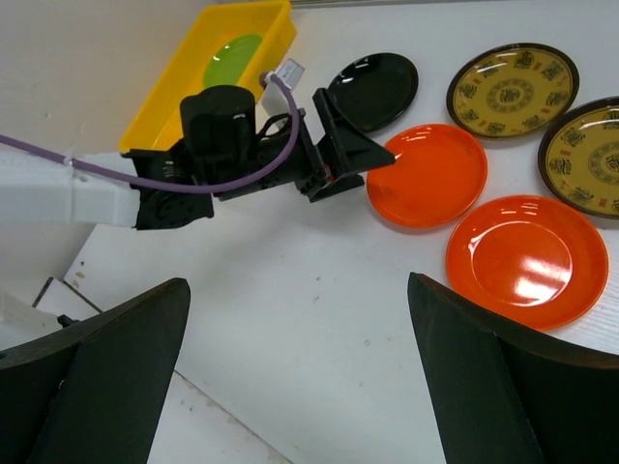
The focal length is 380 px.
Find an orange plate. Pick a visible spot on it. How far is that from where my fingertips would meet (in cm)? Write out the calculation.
Where the fingertips would meet: pixel (297, 284), depth ≈ 14.9 cm
Orange plate: pixel (435, 181), depth ≈ 48.4 cm
Ahead = object depth - fingertip depth = 48.4 - 14.9 = 33.5 cm
Right of the fingertips ≈ 16.3 cm
Down from the fingertips ≈ -8.7 cm
Distance = sqrt(ahead^2 + right^2 + down^2) = sqrt(33.5^2 + 16.3^2 + (-8.7)^2) = 38.3 cm
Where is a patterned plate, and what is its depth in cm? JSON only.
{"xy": [578, 150], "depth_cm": 42.5}
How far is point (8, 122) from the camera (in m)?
0.651
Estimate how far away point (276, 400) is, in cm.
46.8
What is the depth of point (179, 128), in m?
0.780
